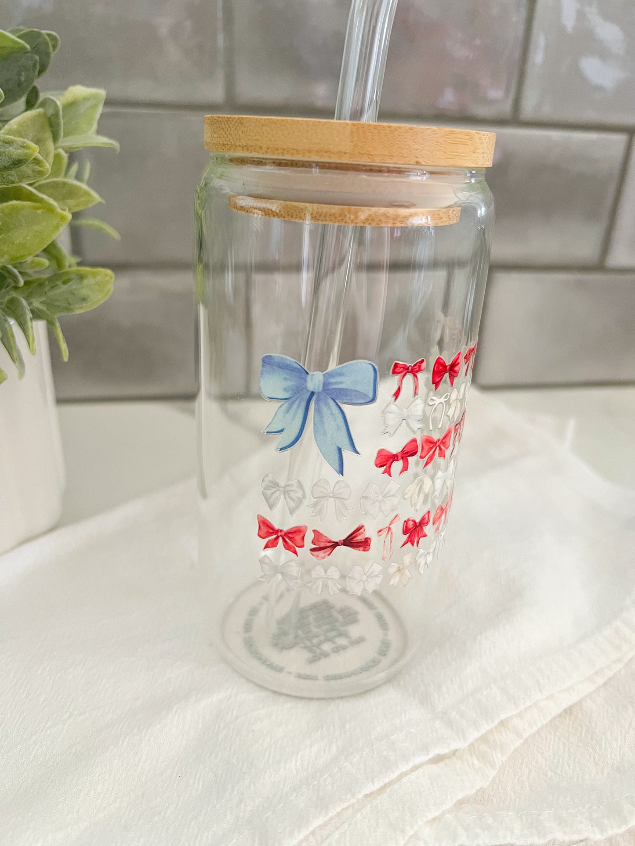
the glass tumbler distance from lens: 10.4 inches
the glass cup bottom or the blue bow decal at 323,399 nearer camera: The blue bow decal
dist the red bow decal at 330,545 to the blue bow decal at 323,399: 1.7 inches
